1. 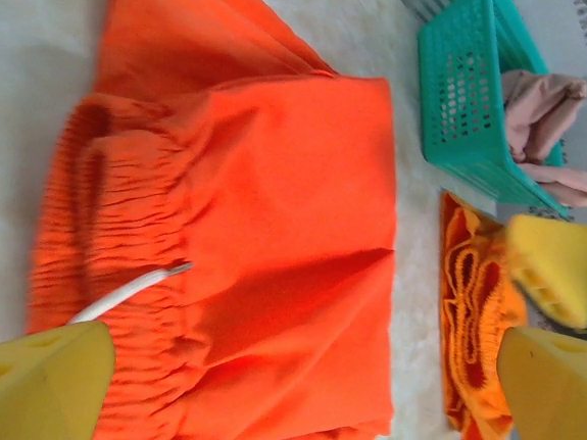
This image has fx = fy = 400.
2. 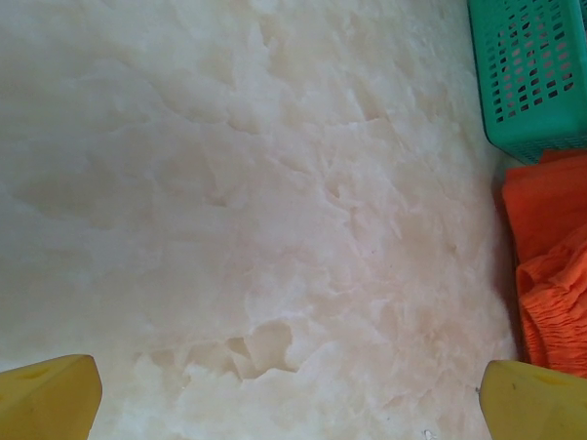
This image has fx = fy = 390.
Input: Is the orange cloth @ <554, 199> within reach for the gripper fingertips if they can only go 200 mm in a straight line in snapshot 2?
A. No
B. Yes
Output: A
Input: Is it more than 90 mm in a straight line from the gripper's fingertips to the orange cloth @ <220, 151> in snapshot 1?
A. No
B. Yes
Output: B
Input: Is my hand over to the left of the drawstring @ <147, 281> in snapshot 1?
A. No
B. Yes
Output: A
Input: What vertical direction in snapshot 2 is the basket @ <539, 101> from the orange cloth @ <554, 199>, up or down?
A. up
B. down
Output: A
